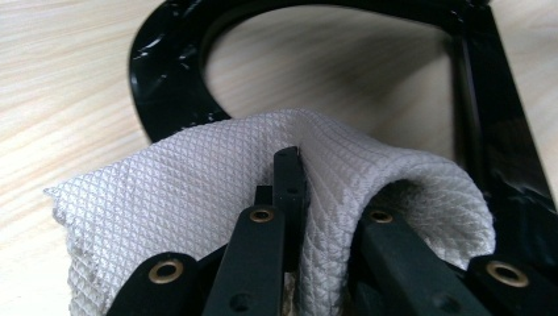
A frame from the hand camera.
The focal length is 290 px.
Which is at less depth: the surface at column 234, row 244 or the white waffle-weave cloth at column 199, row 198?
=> The surface at column 234, row 244
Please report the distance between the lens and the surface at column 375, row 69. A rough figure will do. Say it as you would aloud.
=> Twenty centimetres
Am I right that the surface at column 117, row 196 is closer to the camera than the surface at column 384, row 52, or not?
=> Yes
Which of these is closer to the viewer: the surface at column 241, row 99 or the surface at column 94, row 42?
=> The surface at column 241, row 99
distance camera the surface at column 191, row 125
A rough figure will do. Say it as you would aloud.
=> Fifteen centimetres
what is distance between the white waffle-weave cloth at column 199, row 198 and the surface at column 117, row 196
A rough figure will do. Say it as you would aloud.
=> Three centimetres
